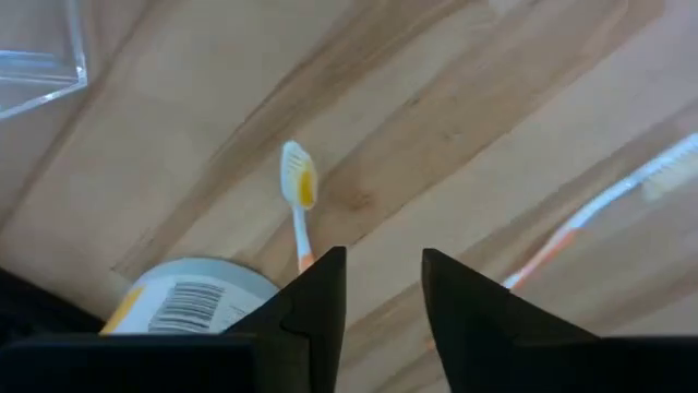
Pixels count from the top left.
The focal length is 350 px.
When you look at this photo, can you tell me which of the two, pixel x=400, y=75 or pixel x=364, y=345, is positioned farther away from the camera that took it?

In terms of distance to the camera, between pixel x=400, y=75 and pixel x=364, y=345 the larger belongs to pixel x=364, y=345.

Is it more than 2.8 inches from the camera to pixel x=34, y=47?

yes

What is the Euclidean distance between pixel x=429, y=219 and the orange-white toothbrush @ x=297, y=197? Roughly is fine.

distance from pixel x=429, y=219 to the orange-white toothbrush @ x=297, y=197 is roughly 3 inches

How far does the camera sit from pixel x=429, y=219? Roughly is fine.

The camera is separated from pixel x=429, y=219 by 7 inches.

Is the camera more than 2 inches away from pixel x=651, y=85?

yes

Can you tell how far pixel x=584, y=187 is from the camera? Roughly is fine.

The camera is separated from pixel x=584, y=187 by 7 inches.

